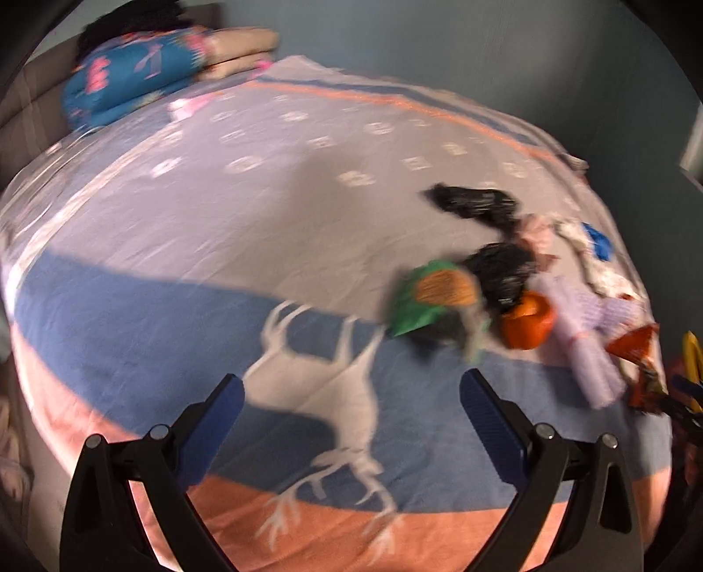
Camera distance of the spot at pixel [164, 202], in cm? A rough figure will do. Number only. 27
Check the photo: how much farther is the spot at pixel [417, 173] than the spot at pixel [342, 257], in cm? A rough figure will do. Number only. 12
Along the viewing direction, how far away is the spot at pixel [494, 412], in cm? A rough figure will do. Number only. 8
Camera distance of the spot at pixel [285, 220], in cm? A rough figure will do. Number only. 27
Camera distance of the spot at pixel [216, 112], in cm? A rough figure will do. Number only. 43
